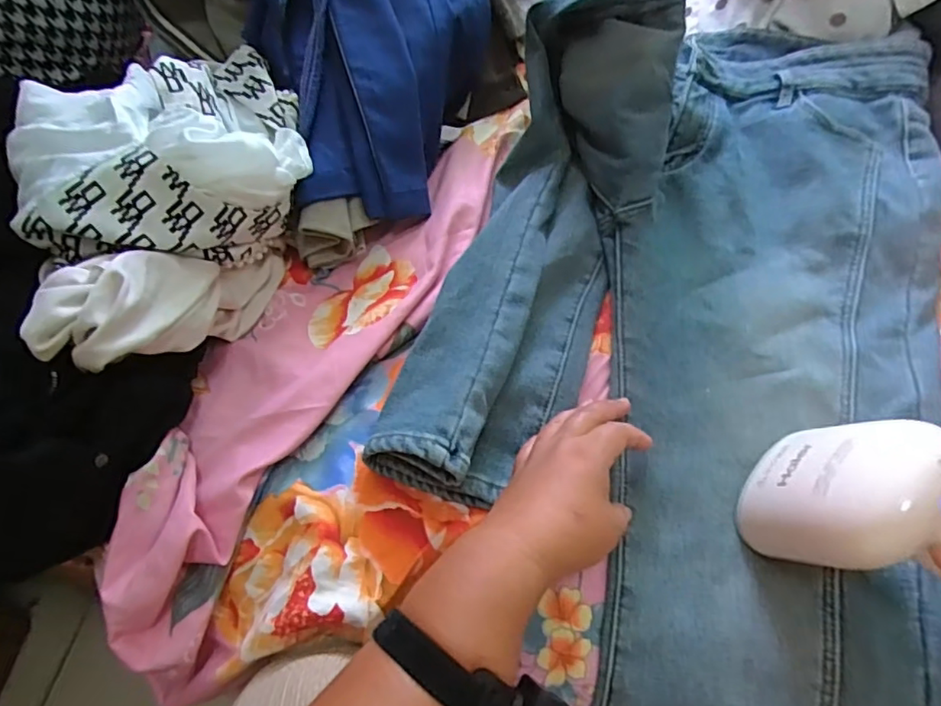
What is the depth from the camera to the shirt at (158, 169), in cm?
50.0
